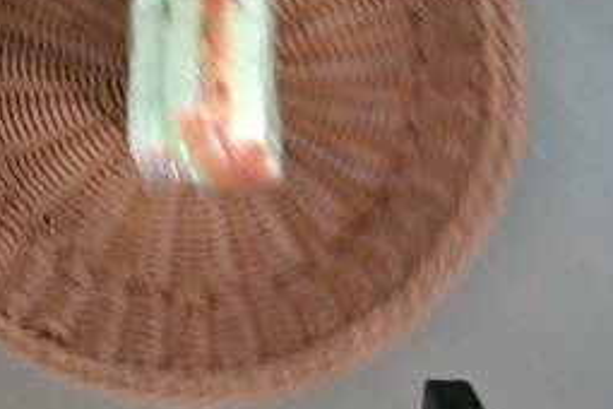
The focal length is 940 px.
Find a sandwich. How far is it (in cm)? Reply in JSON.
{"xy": [203, 25], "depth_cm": 35.1}
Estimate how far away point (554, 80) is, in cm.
45.1
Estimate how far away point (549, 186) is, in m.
0.460
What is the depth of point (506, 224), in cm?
46.4
